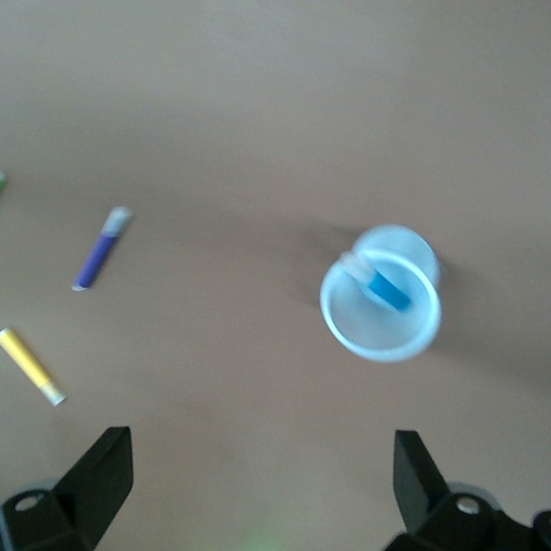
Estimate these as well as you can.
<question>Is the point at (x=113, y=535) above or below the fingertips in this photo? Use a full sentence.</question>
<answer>The point at (x=113, y=535) appears below the fingertips in the photo.</answer>
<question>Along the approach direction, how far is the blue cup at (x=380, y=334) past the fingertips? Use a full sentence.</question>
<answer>Moving straight along its axis, the tool tip reaches the level of the blue cup after 22.3 centimetres.</answer>
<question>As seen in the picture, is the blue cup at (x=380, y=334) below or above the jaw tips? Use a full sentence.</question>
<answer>In the picture, the blue cup at (x=380, y=334) is above the jaw tips.</answer>
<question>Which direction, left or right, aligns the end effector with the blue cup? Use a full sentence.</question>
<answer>Relative to the gripper, the blue cup is on the right.</answer>
